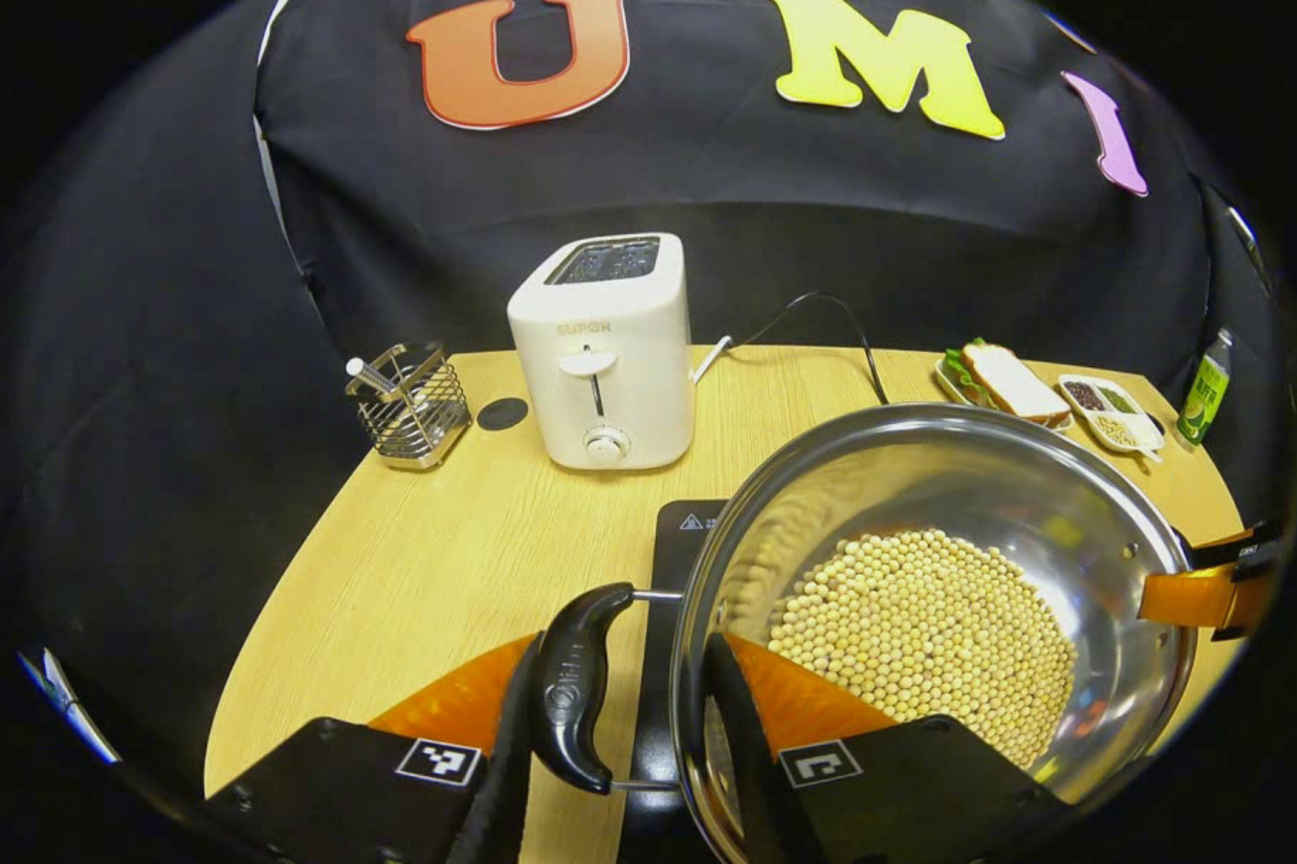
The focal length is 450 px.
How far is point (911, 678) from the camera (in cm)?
14.9
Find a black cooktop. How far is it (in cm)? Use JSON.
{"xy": [684, 531], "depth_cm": 24.6}
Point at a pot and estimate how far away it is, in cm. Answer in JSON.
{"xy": [1018, 498], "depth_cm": 18.8}
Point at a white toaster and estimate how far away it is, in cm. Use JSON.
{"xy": [603, 349], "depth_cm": 27.0}
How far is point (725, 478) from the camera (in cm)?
33.7
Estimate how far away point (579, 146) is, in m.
0.414
